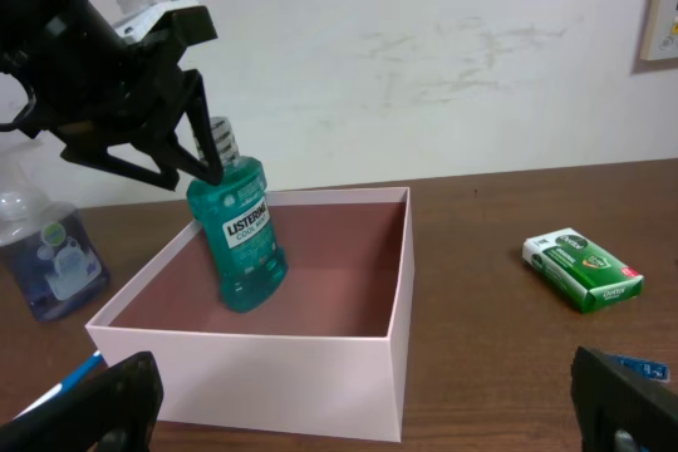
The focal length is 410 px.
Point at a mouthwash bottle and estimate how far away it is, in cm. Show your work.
Location: (229, 205)
Endpoints: (201, 222), (267, 205)
Apparent size = sqrt((267 - 201)^2 + (222 - 205)^2) = 68 px
Physical size: about 5.9 cm
Distance from the camera = focal length * physical size / apparent size = 410 * 5.9 / 68 = 35.6 cm
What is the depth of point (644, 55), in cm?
51.0
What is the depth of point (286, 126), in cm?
60.6
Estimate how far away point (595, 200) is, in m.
0.506
